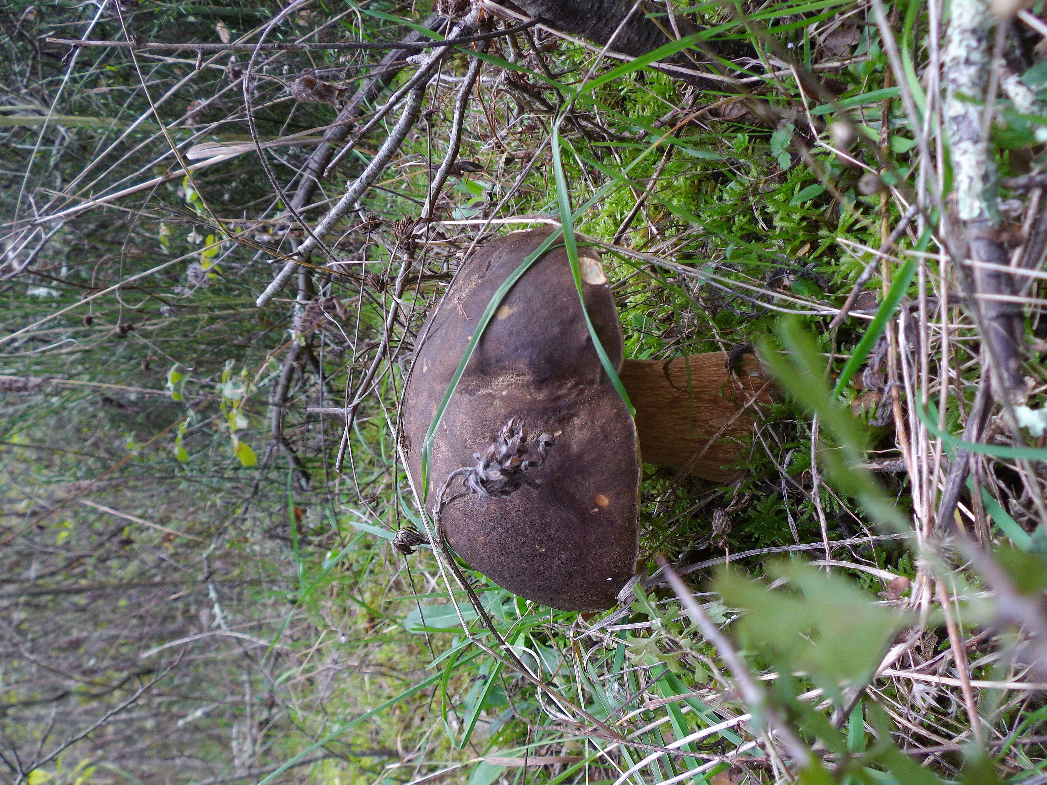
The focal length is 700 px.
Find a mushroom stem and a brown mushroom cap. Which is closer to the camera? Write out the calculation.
Mushroom stem: at (694, 411), depth ≈ 25.4 cm
Brown mushroom cap: at (551, 399), depth ≈ 20.9 cm
Comparison: 20.9 < 25.4
Answer: brown mushroom cap
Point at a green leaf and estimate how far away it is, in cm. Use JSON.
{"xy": [576, 267], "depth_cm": 20.3}
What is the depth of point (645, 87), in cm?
28.9
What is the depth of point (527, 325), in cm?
21.0
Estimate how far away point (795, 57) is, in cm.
23.8
